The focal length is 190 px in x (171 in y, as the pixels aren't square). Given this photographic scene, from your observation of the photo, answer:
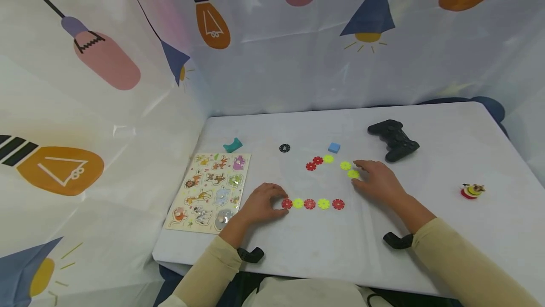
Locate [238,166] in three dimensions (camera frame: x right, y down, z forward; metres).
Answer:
(-0.119, 0.045, 0.674)

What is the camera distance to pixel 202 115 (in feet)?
2.679

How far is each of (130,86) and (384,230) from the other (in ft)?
2.341

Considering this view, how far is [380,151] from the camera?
1.974 ft

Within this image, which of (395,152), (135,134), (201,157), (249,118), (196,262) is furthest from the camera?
(249,118)

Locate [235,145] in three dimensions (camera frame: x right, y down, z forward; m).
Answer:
(-0.136, -0.036, 0.709)

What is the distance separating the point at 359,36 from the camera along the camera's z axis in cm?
52.3

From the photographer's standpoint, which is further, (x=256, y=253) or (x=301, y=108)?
(x=301, y=108)

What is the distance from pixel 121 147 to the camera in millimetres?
457

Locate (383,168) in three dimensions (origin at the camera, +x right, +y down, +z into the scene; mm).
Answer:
(276, 40, 486)

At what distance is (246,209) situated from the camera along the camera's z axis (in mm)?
492

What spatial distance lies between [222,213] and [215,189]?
93 millimetres

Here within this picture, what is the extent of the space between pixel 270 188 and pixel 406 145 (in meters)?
0.410

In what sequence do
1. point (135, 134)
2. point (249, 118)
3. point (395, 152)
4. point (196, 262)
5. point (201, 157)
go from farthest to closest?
point (249, 118)
point (201, 157)
point (395, 152)
point (135, 134)
point (196, 262)

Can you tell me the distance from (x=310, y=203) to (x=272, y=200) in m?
0.109

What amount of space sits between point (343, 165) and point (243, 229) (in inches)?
14.12

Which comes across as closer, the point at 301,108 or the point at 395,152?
the point at 395,152

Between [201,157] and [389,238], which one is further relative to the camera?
[201,157]

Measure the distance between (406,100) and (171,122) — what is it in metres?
0.788

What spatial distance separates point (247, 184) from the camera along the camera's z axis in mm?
625

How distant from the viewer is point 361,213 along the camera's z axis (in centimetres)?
51.3

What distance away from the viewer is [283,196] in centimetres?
56.3

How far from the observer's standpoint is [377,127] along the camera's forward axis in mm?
622
